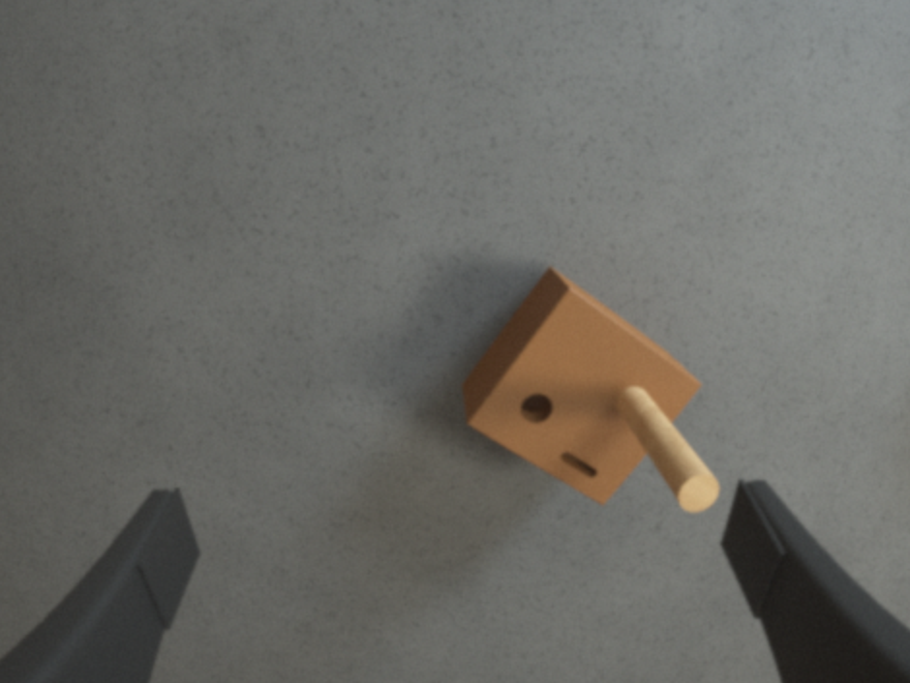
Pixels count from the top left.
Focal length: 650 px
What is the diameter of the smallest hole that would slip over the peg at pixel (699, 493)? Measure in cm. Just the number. 1.2
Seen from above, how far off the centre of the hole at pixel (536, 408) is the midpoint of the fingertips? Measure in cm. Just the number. 3.7
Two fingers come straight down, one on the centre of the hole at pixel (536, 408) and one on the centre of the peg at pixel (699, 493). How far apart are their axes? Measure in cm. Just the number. 3.5
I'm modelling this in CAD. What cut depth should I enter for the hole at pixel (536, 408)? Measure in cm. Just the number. 1.0
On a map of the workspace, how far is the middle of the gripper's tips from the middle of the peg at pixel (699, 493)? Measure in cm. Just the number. 6.8
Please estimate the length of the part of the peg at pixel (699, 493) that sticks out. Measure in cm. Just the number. 6.5
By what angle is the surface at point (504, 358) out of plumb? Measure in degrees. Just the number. 1
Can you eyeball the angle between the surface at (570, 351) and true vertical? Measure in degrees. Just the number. 90
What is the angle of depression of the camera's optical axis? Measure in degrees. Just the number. 73
